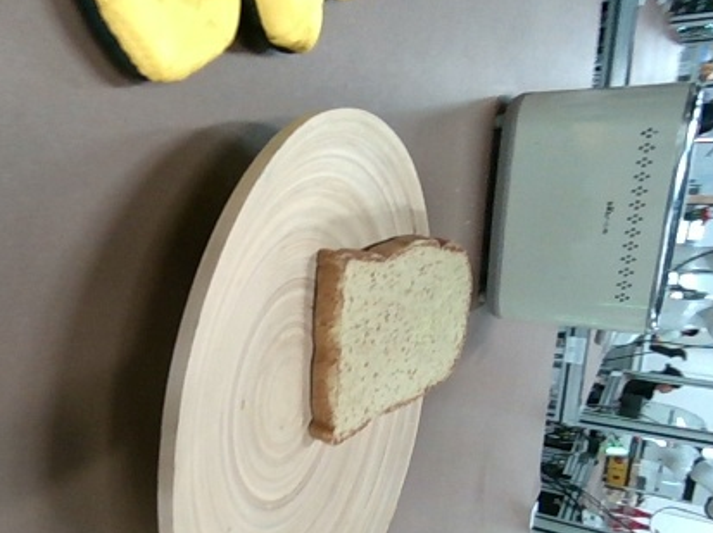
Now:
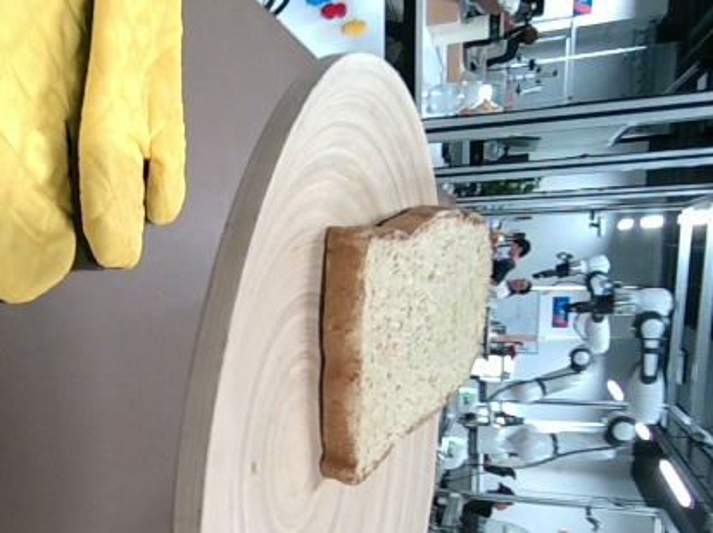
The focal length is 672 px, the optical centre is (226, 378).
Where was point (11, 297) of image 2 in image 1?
[155, 70]
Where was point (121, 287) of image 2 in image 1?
[290, 82]
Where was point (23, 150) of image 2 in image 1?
out of view
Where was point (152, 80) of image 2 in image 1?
out of view
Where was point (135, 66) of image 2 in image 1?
out of view
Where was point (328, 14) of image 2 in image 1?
out of view
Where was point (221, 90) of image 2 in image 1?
out of view
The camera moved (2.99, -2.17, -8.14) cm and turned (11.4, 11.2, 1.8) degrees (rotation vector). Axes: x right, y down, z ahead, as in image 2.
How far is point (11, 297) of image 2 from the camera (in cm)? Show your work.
Same point in image 1: (155, 70)
Lens distortion: small
With the camera's turn undone = (155, 70) rotated by (-11.4, -11.2, -1.8) degrees = (19, 216)
Parallax in y = 216 - 297 = -81 px
Pixels from centre = 216 - 378 = -162 px
Depth = (focal length · move down - pixels from centre · move ahead) / parallax = (672 · (-2.17) - (-162) · (-8.14)) / (-81) = (-1458.24 - 1318.68) / (-81) = -2776.92 / (-81) = 34.3 cm
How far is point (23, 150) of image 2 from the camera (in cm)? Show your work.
Same point in image 1: out of view, so can't triangulate
Estimated depth ≈ 34.0 cm
